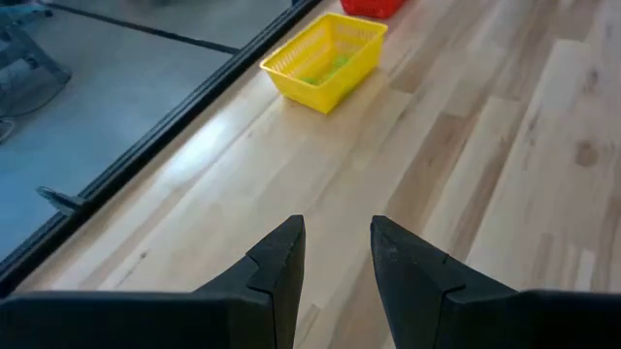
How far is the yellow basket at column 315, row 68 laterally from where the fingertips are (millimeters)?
Left by 7 mm
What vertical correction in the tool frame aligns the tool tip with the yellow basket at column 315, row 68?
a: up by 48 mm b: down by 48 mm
a
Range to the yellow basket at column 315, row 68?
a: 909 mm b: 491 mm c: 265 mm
b
